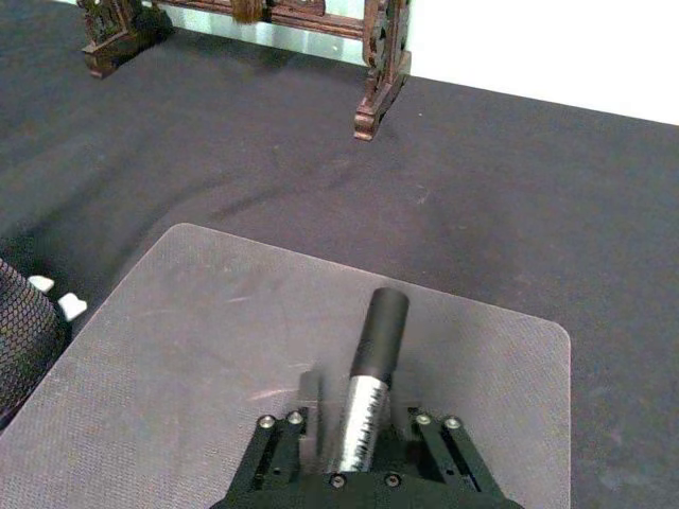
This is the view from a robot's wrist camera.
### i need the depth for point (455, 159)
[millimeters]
287 mm

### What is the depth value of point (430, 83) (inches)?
13.7 in

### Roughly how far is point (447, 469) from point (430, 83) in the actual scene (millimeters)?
311 mm

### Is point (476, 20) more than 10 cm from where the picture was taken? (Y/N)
Y

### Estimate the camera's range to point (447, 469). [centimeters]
11.7 cm

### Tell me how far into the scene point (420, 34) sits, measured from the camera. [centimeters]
33.0 cm

